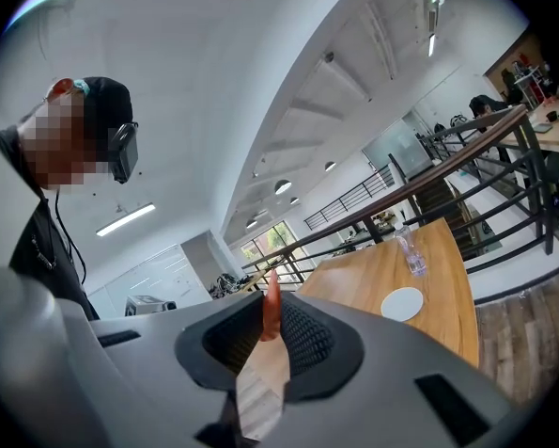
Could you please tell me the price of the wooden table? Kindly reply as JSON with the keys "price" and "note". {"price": null, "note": "The price of the table can't be told from the photo."}
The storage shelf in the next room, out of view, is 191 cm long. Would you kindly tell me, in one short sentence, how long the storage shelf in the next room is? The storage shelf in the next room is 191 cm long.
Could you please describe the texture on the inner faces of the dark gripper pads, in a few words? A fine, bumpy, grid-like texture.
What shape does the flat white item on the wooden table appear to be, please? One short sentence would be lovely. The flat white item on the table looks round.
Figure out whether the spot at pixel (241, 136) or the spot at (366, 281) is nearer the camera. spot at (366, 281)
Estimate how far from the lens the spot at pixel (295, 164) is. (in m) Just the number. 5.8
